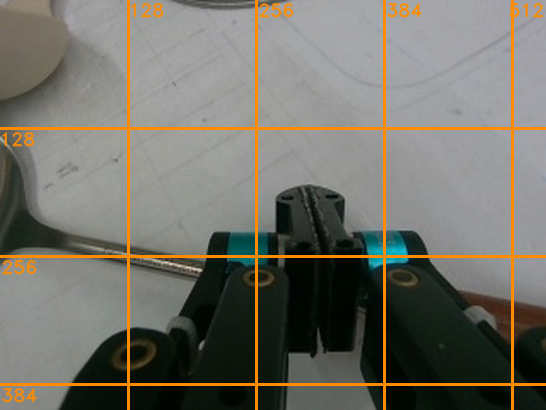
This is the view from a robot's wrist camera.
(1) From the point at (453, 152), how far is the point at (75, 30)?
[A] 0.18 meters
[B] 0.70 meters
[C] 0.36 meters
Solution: A
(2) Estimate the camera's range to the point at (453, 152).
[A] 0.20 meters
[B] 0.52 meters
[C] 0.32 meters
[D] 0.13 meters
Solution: D
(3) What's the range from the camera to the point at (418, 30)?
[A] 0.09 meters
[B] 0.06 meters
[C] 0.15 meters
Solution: C
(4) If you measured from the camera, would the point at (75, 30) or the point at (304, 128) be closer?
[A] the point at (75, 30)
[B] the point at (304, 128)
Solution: B
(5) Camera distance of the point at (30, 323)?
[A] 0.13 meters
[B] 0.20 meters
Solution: A
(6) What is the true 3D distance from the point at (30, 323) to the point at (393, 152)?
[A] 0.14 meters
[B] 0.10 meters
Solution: A
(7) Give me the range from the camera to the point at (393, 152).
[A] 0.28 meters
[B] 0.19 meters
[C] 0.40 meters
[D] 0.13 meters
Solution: D
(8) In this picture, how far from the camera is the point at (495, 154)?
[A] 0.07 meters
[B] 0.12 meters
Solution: B
